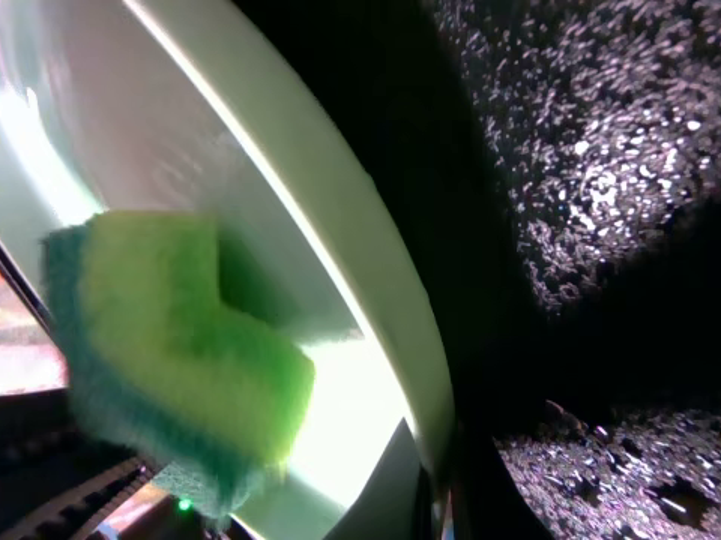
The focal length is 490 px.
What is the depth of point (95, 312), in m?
0.091
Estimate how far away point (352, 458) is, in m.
0.137
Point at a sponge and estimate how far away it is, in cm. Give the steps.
Pixel: (191, 383)
Edge pixels: (80, 227), (258, 483)
Apparent span = sqrt((258 - 80)**2 + (483 - 227)**2) = 312 px
True span ~ 6.1 cm
Depth = focal length * true span / apparent span = 490 * 6.1 / 312 = 9.6 cm
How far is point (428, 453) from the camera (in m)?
0.073
